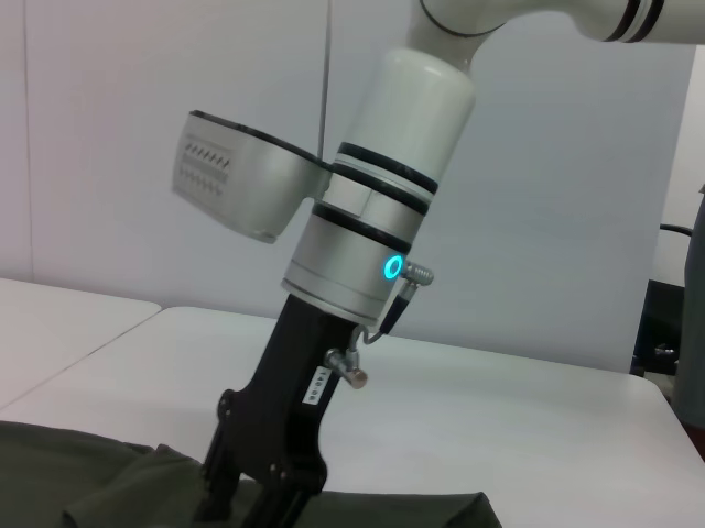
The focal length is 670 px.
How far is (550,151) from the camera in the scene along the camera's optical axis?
74.4 centimetres

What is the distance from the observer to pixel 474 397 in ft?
2.177

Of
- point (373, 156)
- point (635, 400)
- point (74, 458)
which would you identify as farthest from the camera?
point (635, 400)

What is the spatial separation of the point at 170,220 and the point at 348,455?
428mm

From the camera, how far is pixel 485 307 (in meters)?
0.798

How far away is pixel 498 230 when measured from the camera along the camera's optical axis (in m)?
0.775

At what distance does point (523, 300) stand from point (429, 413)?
0.233 meters

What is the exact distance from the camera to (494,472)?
0.532 metres

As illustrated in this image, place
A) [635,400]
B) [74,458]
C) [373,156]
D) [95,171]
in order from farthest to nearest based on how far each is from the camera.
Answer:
1. [95,171]
2. [635,400]
3. [74,458]
4. [373,156]

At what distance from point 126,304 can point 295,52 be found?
372 mm

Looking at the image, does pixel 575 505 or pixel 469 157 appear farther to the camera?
pixel 469 157

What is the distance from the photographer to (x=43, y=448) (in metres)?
0.501

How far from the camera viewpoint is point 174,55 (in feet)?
2.570

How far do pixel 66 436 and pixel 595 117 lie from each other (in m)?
0.601

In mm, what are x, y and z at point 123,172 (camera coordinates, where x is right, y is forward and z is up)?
(-272, 831, 118)

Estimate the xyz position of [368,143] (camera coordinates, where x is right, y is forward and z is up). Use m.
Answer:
(0.012, 0.343, 0.064)

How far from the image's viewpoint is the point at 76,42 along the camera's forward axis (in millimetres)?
797

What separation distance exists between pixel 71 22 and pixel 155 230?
0.852ft

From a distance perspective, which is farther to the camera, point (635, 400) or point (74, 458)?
point (635, 400)

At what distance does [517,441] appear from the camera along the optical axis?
585mm

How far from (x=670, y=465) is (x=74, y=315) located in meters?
0.640

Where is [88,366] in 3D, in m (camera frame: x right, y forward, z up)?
(-0.249, 0.657, -0.096)

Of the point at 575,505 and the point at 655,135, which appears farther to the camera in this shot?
the point at 655,135
